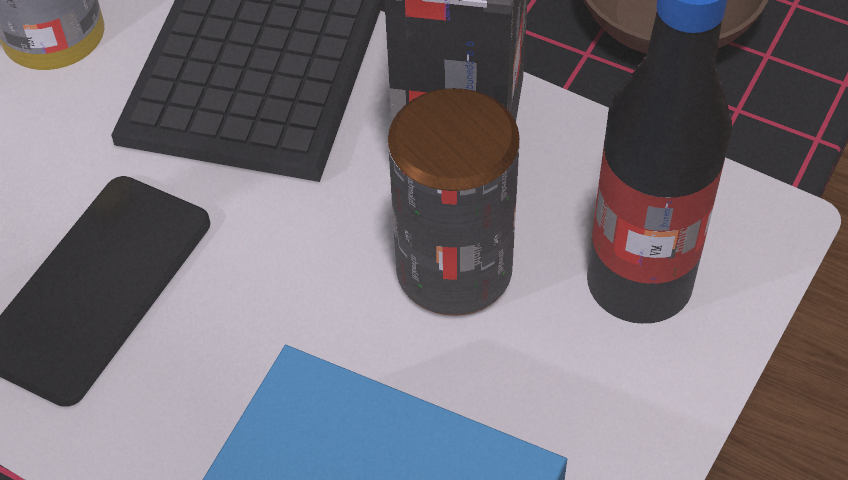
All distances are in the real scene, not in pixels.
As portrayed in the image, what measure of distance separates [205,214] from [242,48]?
123mm

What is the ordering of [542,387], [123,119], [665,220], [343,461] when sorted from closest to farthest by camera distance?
[343,461] < [665,220] < [542,387] < [123,119]

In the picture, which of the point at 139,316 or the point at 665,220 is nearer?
the point at 665,220

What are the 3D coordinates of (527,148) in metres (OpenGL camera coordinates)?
(0.063, 0.055, -0.859)

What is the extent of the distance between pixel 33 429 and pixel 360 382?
191mm

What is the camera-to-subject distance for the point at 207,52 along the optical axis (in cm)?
88.7

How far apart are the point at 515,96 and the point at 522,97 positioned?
51 millimetres

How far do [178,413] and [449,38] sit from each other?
24.5 cm

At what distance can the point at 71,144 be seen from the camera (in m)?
0.87

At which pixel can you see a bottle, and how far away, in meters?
[661,168], 0.674 meters

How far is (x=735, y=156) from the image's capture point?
33.56 inches

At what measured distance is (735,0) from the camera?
90.9cm

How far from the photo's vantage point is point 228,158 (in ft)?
2.78

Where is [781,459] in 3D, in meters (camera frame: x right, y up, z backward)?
(0.420, -0.258, -1.669)

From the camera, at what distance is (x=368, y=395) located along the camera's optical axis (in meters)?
0.68

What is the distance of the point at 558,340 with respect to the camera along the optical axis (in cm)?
77.9

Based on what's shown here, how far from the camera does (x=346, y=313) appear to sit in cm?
79.2

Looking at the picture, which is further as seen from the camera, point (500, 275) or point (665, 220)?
point (500, 275)
